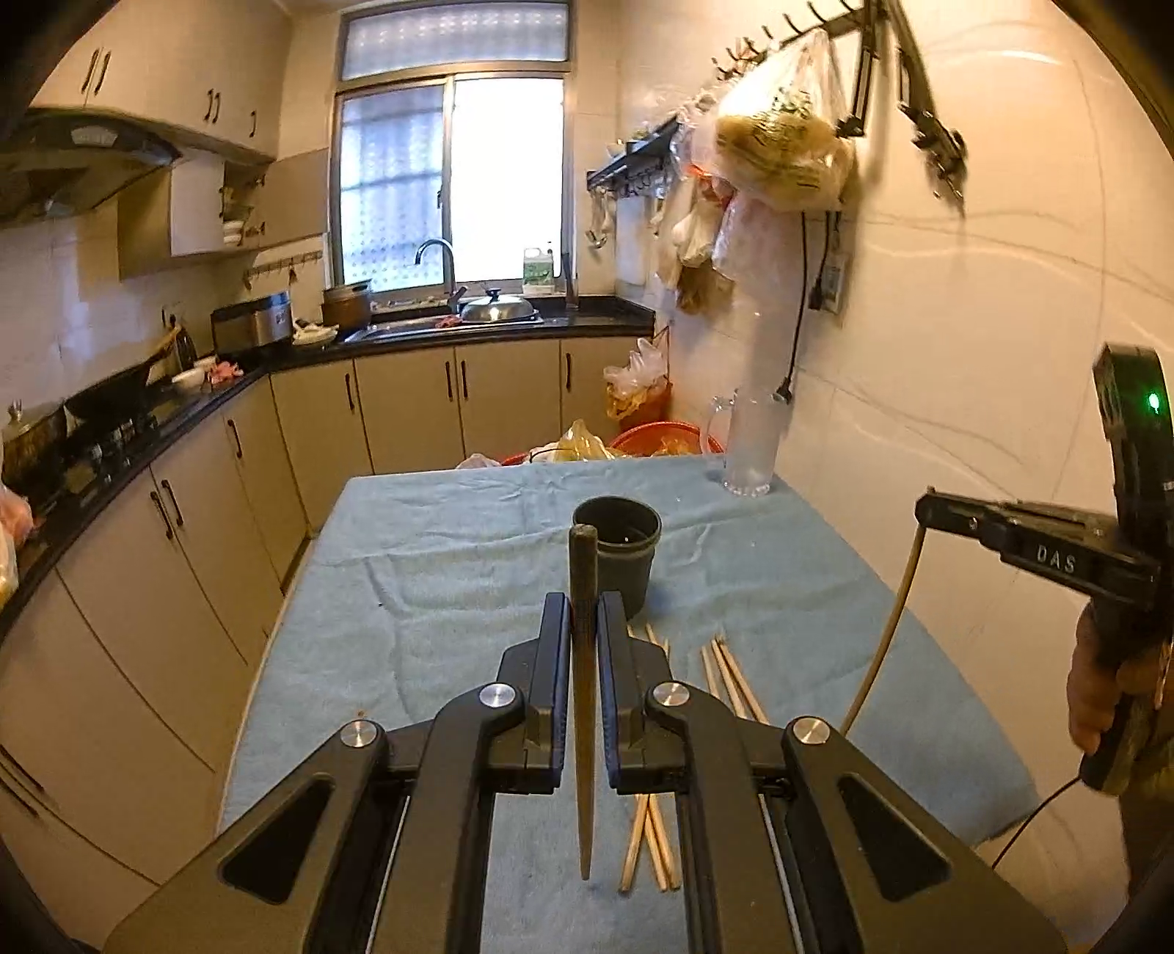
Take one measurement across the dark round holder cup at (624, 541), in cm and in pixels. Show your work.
Real size ≈ 10.8 cm
Edges: (607, 496), (646, 597)
Size in pixels = sqrt((646 - 607)^2 + (597 - 496)^2) = 108 px
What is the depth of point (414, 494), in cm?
64.1
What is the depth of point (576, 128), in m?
1.60
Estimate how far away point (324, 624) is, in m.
0.40
